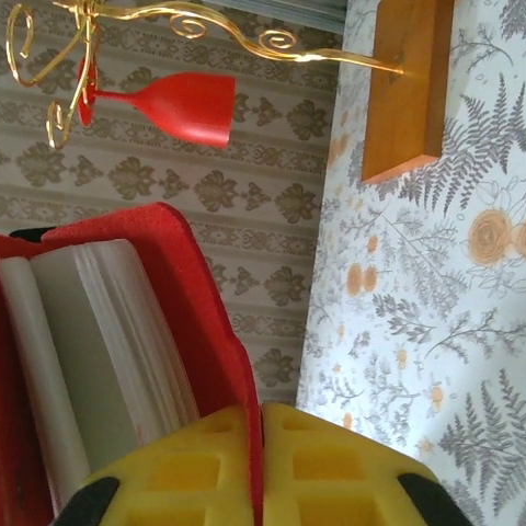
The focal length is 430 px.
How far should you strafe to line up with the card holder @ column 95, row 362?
left by 1.3 inches
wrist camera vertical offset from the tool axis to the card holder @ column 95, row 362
up by 0.7 inches
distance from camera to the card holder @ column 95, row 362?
3.3 inches
